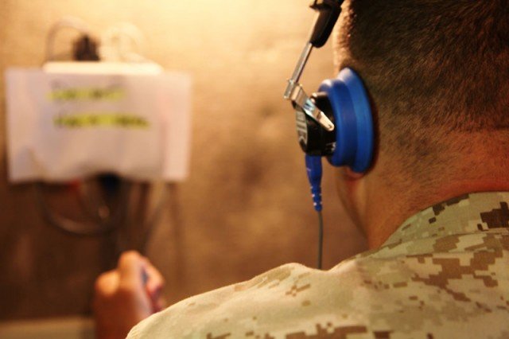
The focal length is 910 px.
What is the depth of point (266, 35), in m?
1.24
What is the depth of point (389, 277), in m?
0.71
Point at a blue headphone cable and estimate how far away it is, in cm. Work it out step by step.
Pixel: (316, 196)
Edges: (312, 155), (320, 269)
Apparent size = sqrt((320 - 312)^2 + (269 - 155)^2) = 114 px
Physical size: about 11.2 cm
Depth = focal length * physical size / apparent size = 910 * 11.2 / 114 = 89.4 cm
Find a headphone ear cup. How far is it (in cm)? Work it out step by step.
Pixel: (351, 121)
Edges: (343, 68), (357, 172)
Apparent size = sqrt((357 - 343)^2 + (172 - 68)^2) = 105 px
Physical size: about 9.0 cm
Depth = focal length * physical size / apparent size = 910 * 9.0 / 105 = 78.0 cm
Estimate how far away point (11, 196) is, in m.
1.22
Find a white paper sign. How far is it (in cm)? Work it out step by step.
Pixel: (96, 125)
Edges: (7, 123), (188, 126)
Apparent size = sqrt((188 - 7)^2 + (126 - 123)^2) = 181 px
Physical size: about 23.8 cm
Depth = focal length * physical size / apparent size = 910 * 23.8 / 181 = 119.7 cm
